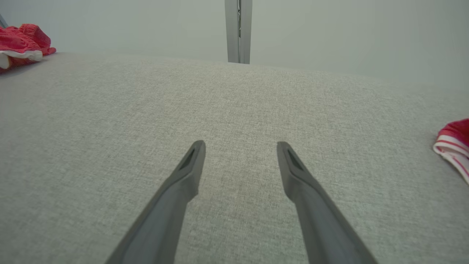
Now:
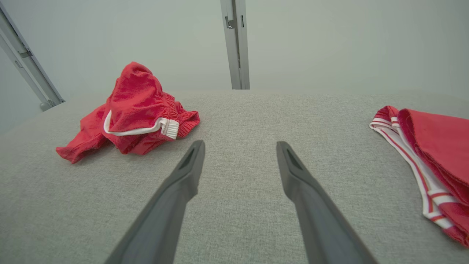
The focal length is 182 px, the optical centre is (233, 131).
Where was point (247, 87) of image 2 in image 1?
[247, 61]
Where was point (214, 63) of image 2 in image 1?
[208, 26]
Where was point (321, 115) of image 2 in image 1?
[356, 118]
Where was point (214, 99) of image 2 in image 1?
[195, 72]
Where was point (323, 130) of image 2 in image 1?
[361, 147]
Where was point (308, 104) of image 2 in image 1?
[333, 96]
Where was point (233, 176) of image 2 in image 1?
[193, 233]
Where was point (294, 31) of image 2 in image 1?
out of view
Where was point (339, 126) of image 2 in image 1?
[387, 142]
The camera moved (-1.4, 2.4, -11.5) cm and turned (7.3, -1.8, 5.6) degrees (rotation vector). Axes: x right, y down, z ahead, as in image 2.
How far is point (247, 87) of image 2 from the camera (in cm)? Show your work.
Same point in image 1: (247, 61)
Lens distortion: small
Corrected for the turn = (247, 61) rotated by (-7.3, 1.8, -5.6) degrees = (247, 85)
Shift in y = 85 - 87 = -2 px, too small to triangulate
Depth ≈ 73.8 cm
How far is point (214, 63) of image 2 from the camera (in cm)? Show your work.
Same point in image 1: (208, 26)
Lens distortion: small
Corrected for the turn = (208, 26) rotated by (-7.3, 1.8, -5.6) degrees = (207, 58)
Shift in x = 207 - 214 = -7 px, too small to triangulate
Depth ≈ 70.5 cm
